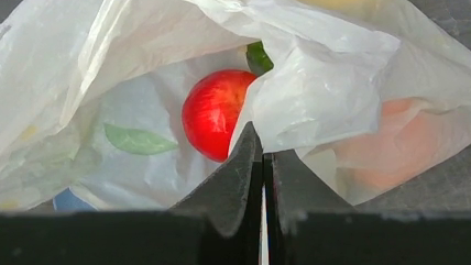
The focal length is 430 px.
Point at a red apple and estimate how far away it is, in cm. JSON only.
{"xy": [212, 114], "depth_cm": 34.4}
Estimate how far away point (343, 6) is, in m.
0.367
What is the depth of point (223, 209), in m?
0.079
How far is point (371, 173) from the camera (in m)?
0.346
